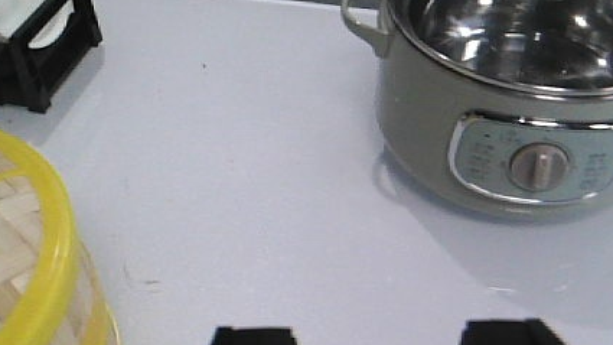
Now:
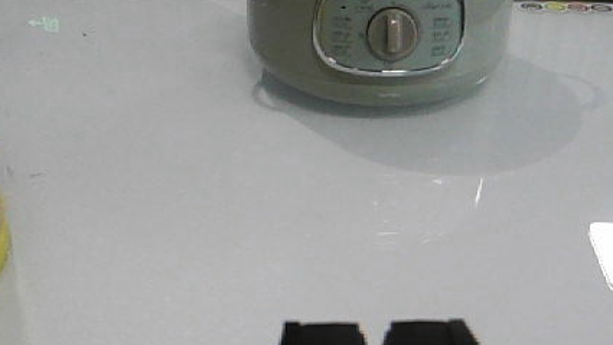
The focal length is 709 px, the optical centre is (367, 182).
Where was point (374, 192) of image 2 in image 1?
out of view
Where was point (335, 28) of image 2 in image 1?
[474, 153]
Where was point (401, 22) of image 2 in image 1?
[552, 158]
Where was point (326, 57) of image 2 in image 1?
[460, 175]
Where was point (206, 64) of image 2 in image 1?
[327, 121]
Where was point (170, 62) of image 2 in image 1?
[290, 115]
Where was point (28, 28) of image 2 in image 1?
[147, 49]
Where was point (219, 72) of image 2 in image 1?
[340, 136]
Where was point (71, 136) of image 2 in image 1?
[187, 224]
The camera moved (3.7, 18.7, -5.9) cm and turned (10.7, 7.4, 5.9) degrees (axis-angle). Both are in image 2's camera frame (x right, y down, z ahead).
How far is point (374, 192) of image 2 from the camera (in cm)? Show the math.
Same point in image 1: out of view, so can't triangulate
Depth by eye: about 51.9 cm
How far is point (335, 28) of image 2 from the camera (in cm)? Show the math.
Same point in image 1: (474, 153)
Lens distortion: small
With the camera's turn undone = (474, 153) rotated by (-10.7, -7.4, -5.9) degrees = (385, 280)
Parallax in y = 280 - 28 = 252 px
Pixels from centre = 280 - 182 = 98 px
Depth = (focal length * move down - pixels from centre * move ahead) / parallax = (709 * 18.7 - 98 * (-5.9)) / 252 = (13258.3 - (-578.2)) / 252 = 13836.5 / 252 = 54.9 cm
